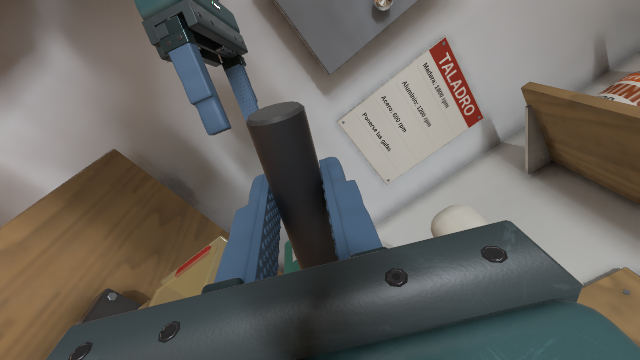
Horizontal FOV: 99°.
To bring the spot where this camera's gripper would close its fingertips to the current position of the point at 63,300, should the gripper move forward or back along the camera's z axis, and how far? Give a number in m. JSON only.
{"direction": "forward", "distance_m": 0.201}

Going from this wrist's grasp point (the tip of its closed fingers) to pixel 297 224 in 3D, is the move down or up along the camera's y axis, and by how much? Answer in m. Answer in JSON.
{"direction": "down", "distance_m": 0.021}

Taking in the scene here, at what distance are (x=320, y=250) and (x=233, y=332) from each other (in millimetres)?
88

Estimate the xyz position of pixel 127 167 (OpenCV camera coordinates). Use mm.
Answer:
(-402, -26, 571)

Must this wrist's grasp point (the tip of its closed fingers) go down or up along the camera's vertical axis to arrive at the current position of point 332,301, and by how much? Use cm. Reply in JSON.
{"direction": "down", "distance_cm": 2.4}

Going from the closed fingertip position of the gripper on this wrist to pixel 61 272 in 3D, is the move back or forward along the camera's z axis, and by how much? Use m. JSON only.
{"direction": "forward", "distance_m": 0.218}

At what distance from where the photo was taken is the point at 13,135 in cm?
61.0

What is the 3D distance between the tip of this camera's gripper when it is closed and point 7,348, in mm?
393

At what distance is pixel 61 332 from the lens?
334mm

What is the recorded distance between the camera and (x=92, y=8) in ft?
1.688

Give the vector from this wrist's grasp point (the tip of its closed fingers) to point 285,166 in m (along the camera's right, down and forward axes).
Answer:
(-0.003, -0.006, -0.037)

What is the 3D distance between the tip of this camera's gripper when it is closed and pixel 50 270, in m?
0.420

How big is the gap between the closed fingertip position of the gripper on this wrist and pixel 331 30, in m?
0.434

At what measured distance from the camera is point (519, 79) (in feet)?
2.187

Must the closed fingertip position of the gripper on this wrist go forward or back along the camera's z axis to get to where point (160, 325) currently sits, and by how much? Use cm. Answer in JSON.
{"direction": "back", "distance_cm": 9.1}

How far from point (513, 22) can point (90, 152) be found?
1008 mm

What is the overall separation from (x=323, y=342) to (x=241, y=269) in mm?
46

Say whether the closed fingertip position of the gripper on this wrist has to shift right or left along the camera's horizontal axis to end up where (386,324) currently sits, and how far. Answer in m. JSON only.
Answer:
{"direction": "right", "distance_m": 0.023}

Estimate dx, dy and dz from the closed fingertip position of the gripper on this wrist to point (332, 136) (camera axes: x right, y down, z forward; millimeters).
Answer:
(43, -110, 536)

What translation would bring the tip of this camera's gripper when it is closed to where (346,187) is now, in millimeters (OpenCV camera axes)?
(23, 2, -37)
